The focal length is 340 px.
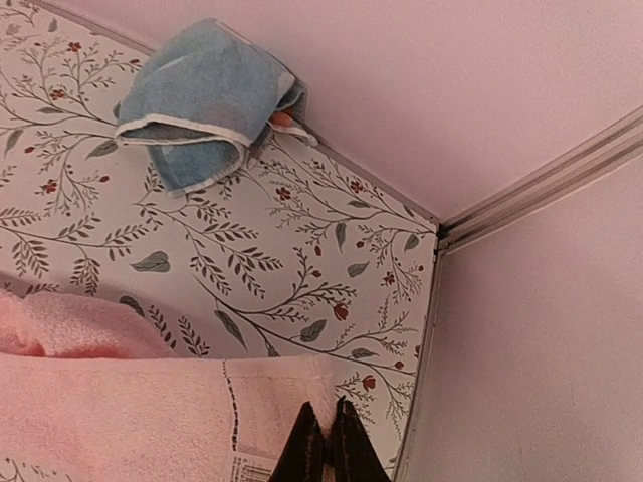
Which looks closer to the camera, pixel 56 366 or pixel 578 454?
pixel 56 366

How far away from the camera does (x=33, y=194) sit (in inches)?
8.39

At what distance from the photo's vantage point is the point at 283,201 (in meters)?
0.331

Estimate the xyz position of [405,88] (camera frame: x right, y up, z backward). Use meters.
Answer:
(0.082, 0.150, -0.314)

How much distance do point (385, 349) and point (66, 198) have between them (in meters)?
0.325

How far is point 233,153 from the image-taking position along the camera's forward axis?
290mm

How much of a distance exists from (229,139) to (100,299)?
161 millimetres

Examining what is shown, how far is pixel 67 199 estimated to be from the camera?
229mm

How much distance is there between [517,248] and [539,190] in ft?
0.239

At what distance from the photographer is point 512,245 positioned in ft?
1.194

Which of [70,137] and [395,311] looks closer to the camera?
[70,137]

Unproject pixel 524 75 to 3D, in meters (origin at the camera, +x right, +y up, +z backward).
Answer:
(0.189, 0.153, -0.257)

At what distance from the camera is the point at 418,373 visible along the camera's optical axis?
0.335m

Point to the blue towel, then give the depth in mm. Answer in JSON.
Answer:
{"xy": [206, 95], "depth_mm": 255}

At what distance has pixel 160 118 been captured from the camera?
0.239 metres

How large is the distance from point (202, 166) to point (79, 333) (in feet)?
0.574

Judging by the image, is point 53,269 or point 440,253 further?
point 440,253

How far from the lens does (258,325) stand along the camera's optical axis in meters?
0.276
